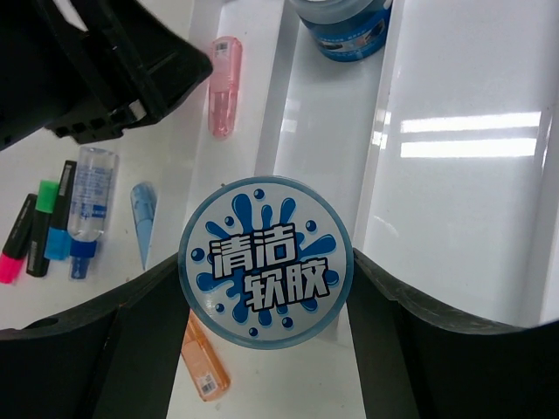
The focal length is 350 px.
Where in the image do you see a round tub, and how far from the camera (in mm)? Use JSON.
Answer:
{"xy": [263, 236], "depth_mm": 122}

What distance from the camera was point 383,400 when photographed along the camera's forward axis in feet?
0.297

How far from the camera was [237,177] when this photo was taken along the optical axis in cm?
29.4

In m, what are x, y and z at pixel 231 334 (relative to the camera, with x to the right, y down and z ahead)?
(-0.017, 0.043, 0.121)

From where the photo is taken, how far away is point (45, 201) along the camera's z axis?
366 millimetres

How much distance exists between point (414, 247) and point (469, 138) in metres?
0.080

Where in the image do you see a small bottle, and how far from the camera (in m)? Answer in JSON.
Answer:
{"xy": [88, 205], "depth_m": 0.334}

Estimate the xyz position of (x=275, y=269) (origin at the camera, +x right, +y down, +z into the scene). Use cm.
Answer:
(-0.2, 2.0, 12.1)

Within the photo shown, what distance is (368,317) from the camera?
0.105 meters

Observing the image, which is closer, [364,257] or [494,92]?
[364,257]

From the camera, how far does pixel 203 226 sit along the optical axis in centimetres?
12.2

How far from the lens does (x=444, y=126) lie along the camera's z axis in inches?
9.02

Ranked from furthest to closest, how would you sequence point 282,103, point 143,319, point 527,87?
point 282,103
point 527,87
point 143,319

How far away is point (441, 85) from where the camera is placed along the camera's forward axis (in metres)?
0.231

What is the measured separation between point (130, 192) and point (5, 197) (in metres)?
0.203

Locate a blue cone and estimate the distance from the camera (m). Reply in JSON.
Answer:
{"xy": [141, 219], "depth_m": 0.312}

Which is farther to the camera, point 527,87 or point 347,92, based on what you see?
point 347,92

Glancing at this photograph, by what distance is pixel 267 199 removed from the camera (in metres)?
0.122

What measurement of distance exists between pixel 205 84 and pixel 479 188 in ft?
0.783

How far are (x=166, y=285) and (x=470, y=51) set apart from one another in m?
0.238
